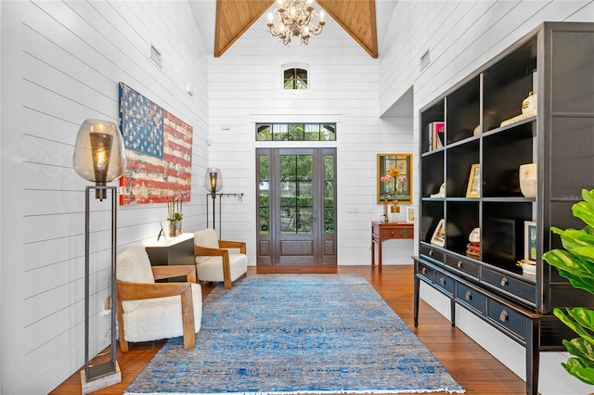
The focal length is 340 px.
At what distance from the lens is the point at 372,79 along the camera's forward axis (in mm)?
6434

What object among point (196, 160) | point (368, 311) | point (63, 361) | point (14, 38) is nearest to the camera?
point (14, 38)

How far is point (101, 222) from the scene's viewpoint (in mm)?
2895

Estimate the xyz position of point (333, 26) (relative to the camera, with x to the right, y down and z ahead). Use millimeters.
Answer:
(682, -3184, 6379)

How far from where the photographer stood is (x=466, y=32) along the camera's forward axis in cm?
319

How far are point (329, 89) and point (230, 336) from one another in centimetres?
484

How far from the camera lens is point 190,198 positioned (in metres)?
5.34

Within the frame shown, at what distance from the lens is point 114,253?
7.64 ft

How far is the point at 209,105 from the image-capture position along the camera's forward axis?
6.43 metres

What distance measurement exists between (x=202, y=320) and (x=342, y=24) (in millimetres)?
5493

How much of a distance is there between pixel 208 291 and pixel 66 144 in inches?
106

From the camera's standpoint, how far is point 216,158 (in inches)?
253

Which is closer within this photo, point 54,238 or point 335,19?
point 54,238

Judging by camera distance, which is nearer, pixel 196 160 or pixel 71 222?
pixel 71 222

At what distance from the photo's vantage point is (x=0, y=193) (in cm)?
192

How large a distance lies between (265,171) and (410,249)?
10.1 ft

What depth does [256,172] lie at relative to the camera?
6.46 metres

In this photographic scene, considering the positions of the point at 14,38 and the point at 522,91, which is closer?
the point at 14,38

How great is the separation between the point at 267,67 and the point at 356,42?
5.65ft

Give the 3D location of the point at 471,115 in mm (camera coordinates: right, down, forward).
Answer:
(1458, -688, 2875)

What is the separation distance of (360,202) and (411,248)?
1.27m

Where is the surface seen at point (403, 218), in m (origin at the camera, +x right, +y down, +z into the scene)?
(1.99, 0.39, 6.41)

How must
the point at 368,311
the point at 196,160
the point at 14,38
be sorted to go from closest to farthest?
the point at 14,38 < the point at 368,311 < the point at 196,160
